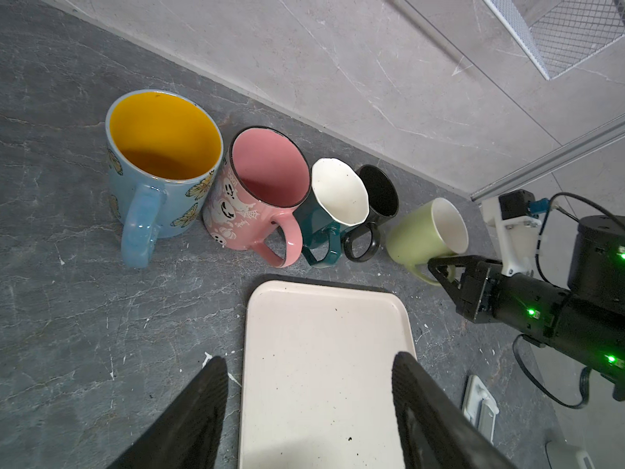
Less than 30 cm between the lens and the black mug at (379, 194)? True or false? false
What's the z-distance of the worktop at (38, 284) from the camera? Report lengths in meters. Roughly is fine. 0.22 m
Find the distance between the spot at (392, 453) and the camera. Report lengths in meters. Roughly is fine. 0.34 m
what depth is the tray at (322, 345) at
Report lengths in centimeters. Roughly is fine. 34 cm
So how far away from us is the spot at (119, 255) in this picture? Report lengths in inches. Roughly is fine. 10 in
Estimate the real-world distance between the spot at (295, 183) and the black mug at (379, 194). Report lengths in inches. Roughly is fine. 7 in
